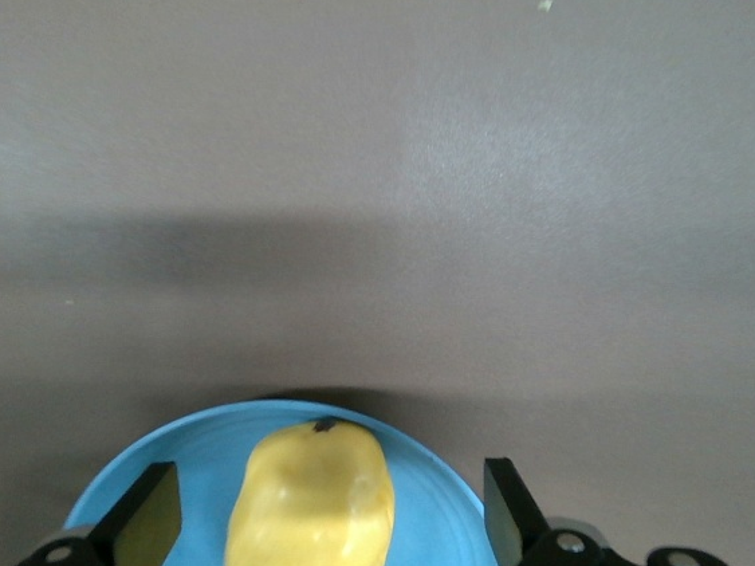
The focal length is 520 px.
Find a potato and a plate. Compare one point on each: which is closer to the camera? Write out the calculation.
Potato: pixel (309, 515), depth: about 17.9 cm
Plate: pixel (201, 470), depth: about 22.2 cm
Depths: 17.9 < 22.2
Closer to the camera: potato
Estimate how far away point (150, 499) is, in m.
0.131
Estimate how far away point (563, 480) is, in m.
0.227
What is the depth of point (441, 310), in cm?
21.8
